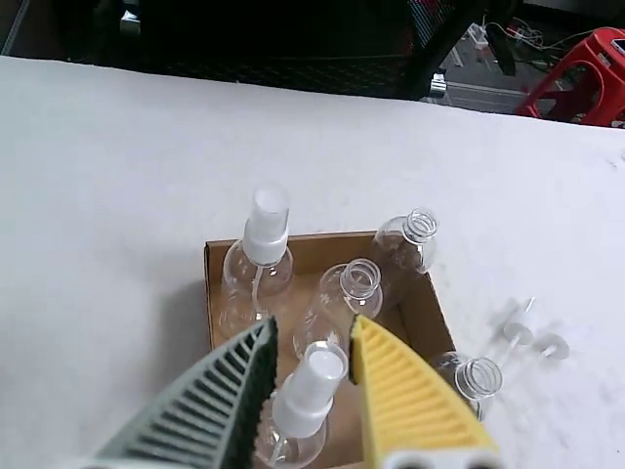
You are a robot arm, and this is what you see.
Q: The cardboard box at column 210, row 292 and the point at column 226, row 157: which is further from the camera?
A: point at column 226, row 157
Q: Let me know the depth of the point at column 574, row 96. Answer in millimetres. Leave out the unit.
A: 1569
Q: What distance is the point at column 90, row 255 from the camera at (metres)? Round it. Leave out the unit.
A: 0.31
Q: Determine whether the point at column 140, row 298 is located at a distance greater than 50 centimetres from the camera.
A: Nope
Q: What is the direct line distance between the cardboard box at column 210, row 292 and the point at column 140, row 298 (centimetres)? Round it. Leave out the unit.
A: 5
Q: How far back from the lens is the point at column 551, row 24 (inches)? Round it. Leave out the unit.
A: 83
